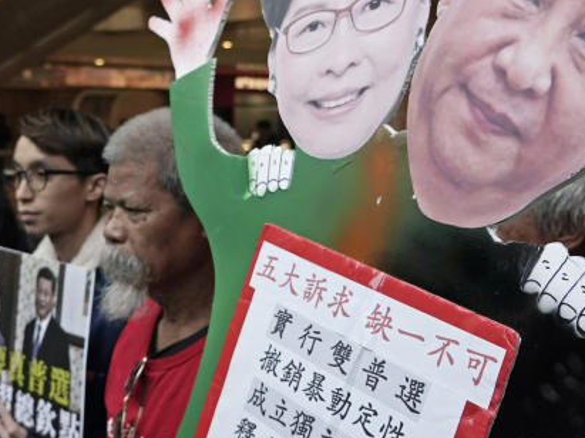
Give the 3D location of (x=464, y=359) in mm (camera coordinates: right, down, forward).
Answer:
(162, 132, 914)

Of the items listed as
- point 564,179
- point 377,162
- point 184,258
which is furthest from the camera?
point 184,258

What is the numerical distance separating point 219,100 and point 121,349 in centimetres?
634

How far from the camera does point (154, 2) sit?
459 inches

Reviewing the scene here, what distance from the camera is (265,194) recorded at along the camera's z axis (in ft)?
4.02

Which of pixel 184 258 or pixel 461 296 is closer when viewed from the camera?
pixel 461 296

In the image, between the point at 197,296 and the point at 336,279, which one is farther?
the point at 197,296

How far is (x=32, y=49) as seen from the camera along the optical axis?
31.6 ft

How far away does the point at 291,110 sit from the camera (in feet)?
3.94

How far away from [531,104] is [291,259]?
37 cm

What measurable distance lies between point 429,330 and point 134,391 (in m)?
0.81

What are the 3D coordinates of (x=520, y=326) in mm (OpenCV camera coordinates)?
(209, 98, 890)

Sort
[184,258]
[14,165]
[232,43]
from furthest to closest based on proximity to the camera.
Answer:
[232,43], [14,165], [184,258]

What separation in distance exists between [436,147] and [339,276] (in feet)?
0.62

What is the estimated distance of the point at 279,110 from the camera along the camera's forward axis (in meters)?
1.25

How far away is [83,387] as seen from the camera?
162 centimetres

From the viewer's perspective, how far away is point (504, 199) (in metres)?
0.91

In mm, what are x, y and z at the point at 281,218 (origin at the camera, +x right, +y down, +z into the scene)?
(-15, -1, 1181)

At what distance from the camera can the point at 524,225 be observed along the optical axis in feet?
3.83

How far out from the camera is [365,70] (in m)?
1.09

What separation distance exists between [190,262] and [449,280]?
2.57ft

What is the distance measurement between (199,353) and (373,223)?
0.63 meters

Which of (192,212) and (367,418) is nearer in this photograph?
(367,418)
